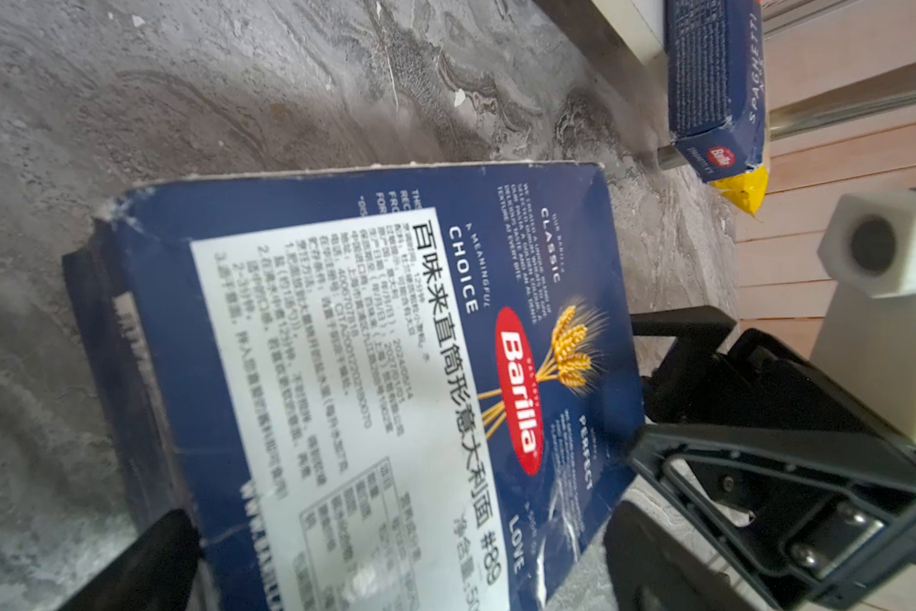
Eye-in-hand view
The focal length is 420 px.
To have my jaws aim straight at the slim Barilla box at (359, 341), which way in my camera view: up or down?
up
